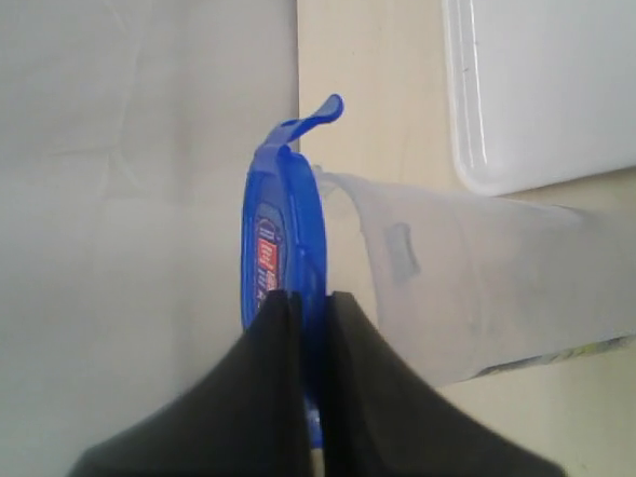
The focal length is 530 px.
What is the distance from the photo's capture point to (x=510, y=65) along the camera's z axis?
0.309 metres

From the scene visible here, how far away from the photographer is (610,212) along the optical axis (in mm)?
260

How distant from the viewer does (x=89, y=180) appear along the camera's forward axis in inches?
17.89

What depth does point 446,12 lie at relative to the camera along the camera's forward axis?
354mm

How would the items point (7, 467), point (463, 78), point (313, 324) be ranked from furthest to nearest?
1. point (7, 467)
2. point (463, 78)
3. point (313, 324)

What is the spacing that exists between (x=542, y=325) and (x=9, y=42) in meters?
0.455

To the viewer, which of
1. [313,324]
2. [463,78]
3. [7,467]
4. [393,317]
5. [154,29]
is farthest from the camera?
[154,29]

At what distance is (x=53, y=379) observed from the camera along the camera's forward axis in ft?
1.411

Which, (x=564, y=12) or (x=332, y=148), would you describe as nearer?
(x=564, y=12)

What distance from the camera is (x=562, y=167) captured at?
11.01 inches

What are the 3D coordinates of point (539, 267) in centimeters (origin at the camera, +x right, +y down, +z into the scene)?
(8.0, 1.0, 19.4)

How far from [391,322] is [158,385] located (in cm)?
37.0

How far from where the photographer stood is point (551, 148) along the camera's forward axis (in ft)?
0.937

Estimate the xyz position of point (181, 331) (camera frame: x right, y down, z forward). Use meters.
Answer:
(-0.122, 0.083, 0.482)

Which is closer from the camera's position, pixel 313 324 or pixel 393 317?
pixel 313 324

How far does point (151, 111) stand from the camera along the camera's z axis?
48.3 centimetres

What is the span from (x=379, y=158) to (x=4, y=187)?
0.983 ft

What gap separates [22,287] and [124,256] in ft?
0.261

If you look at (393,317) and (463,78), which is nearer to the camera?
(393,317)

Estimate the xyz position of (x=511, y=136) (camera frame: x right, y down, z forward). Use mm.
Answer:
(112, -59, 308)

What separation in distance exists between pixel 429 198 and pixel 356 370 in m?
0.108

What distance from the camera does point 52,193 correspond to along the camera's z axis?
440 millimetres

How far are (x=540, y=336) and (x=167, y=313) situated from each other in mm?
358
